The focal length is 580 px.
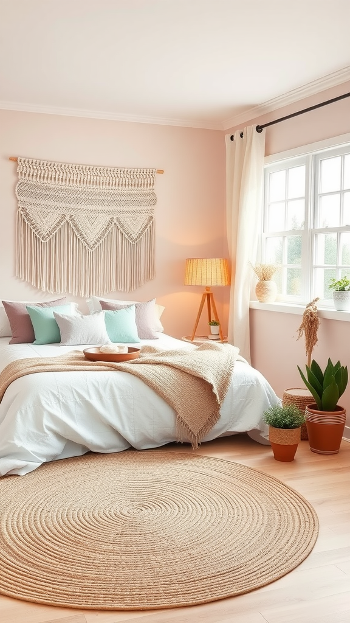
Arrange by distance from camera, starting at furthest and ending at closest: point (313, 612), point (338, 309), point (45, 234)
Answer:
point (45, 234) > point (338, 309) > point (313, 612)

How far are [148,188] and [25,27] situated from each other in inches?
87.8

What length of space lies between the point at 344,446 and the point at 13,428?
7.10 ft

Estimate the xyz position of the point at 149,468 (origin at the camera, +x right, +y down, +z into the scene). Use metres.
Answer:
(-0.15, 0.90, 3.32)

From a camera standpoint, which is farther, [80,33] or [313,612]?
[80,33]

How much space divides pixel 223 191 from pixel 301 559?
13.5 ft

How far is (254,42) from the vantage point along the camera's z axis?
139 inches

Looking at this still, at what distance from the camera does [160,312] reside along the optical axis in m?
5.25

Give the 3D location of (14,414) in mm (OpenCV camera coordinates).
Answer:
(-893, 569, 3201)

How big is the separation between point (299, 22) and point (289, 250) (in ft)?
6.63

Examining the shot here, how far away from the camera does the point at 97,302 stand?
16.4 ft

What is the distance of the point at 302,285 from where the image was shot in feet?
15.3

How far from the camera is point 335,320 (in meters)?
4.14

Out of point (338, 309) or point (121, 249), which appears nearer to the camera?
point (338, 309)

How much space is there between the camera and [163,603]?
6.60 ft

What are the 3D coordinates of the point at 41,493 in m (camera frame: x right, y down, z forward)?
(-0.68, 0.92, 2.91)

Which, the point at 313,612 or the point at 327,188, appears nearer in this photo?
the point at 313,612

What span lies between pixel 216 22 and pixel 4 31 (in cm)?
127

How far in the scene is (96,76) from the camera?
13.9 feet

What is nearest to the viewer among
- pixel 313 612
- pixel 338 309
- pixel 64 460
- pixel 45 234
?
pixel 313 612

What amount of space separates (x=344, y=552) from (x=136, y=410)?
150 cm

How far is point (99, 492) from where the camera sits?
2.95 meters

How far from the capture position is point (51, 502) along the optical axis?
281cm
